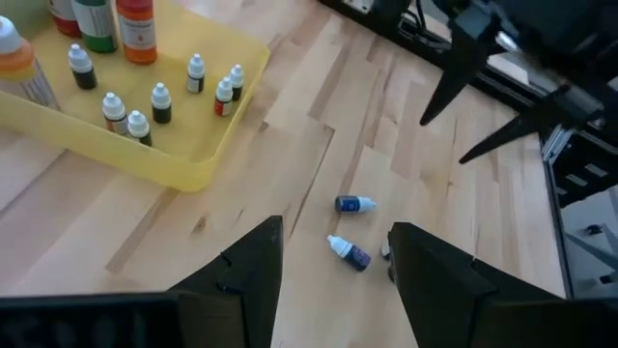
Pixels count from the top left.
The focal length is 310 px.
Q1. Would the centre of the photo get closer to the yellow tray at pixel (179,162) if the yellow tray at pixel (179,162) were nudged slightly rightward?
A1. yes

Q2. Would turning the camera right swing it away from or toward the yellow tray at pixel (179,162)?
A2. away from

